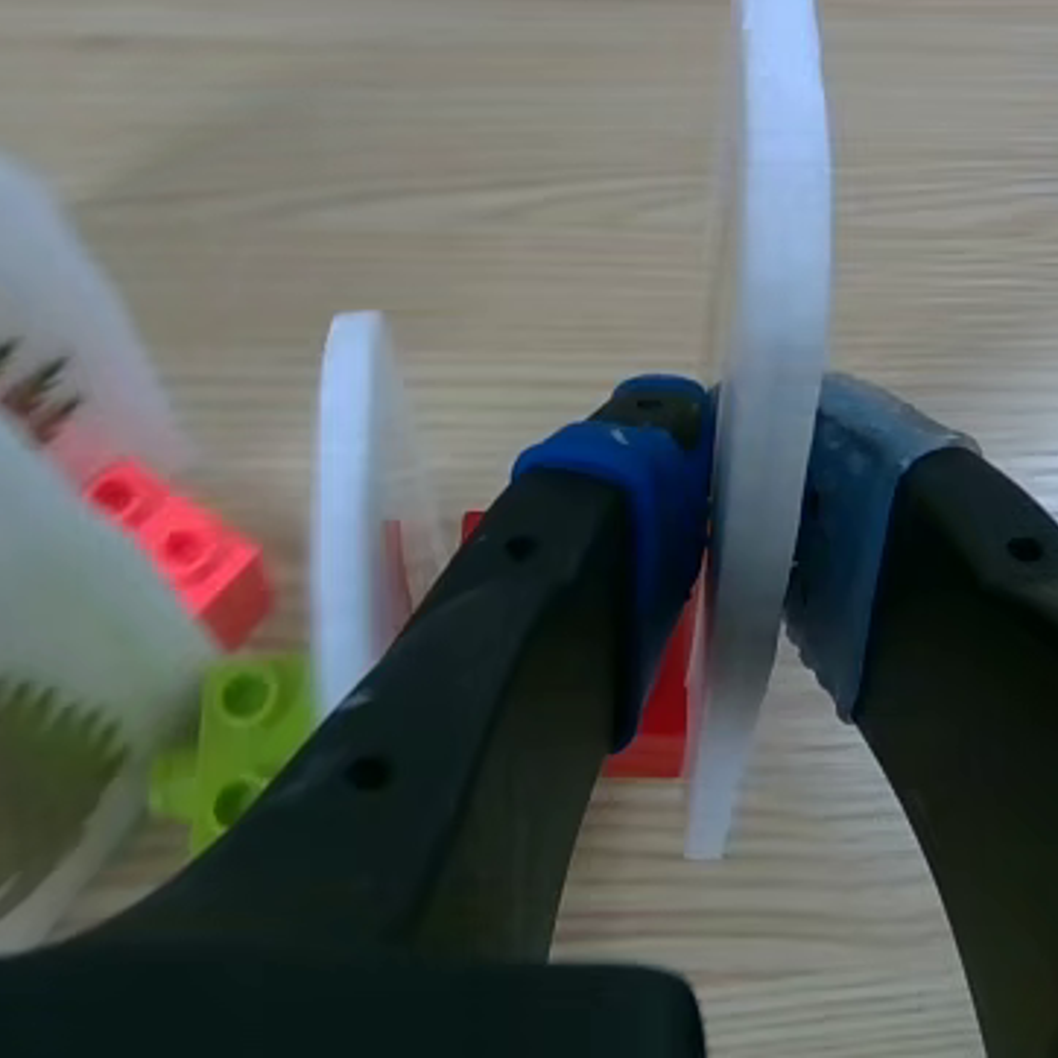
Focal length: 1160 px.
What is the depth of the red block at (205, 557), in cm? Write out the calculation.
Actual size ≈ 3.4 cm
Edge pixels: (119, 462), (262, 620)
Apparent size = √((262 − 119)² + (620 − 462)²) = 213 px
Depth = focal length × actual size / apparent size = 1160 × 3.4 / 213 = 18.5 cm
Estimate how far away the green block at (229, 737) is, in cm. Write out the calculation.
Actual size ≈ 2.9 cm
Edge pixels: (161, 816), (301, 656)
Apparent size = √((301 − 161)² + (816 − 656)²) = 213 px
Depth = focal length × actual size / apparent size = 1160 × 2.9 / 213 = 15.8 cm
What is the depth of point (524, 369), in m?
0.24
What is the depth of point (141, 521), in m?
0.18
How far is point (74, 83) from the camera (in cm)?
27.5
